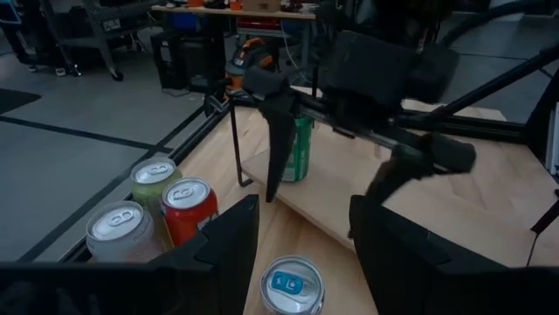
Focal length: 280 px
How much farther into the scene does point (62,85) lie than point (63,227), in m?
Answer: Point (62,85) sits 1.59 m further back.
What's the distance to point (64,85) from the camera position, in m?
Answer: The depth is 3.04 m.
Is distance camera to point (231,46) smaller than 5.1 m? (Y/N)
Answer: Y.
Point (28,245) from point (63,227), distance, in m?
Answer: My estimate is 0.15 m.
